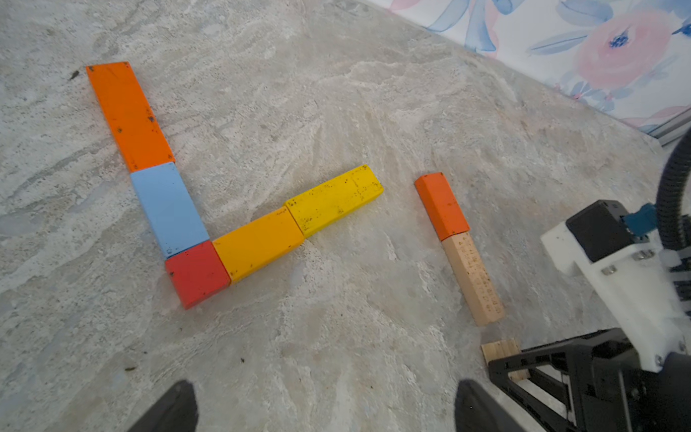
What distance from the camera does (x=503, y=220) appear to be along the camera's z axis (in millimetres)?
377

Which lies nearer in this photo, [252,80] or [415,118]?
[252,80]

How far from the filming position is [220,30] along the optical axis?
0.31m

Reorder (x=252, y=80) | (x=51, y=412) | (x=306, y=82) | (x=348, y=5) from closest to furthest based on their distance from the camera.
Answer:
(x=51, y=412), (x=252, y=80), (x=306, y=82), (x=348, y=5)

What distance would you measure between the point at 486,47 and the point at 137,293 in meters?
0.57

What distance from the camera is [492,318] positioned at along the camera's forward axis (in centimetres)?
29.6

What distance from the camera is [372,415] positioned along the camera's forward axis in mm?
236

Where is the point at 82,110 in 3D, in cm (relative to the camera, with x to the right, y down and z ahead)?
(-18.8, -7.1, 23.0)

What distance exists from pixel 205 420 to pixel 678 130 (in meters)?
0.87

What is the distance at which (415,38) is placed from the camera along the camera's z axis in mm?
449

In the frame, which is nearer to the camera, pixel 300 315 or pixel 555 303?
pixel 300 315

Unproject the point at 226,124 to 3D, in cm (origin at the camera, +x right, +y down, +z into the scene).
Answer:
(-10.0, -7.2, 27.6)

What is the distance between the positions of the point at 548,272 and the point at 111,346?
1.292ft

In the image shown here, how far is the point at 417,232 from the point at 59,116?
0.956 feet

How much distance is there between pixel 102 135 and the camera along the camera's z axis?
229mm

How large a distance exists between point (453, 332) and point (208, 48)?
31.9 centimetres

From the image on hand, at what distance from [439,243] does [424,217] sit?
2.7 cm

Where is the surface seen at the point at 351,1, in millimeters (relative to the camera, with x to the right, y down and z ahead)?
(7, -258, 424)

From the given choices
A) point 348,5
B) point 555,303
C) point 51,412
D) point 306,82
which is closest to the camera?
point 51,412

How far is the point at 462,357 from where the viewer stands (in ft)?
0.94

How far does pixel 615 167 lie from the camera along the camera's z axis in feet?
1.76

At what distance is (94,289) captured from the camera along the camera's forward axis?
194mm

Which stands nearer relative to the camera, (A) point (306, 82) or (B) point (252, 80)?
(B) point (252, 80)
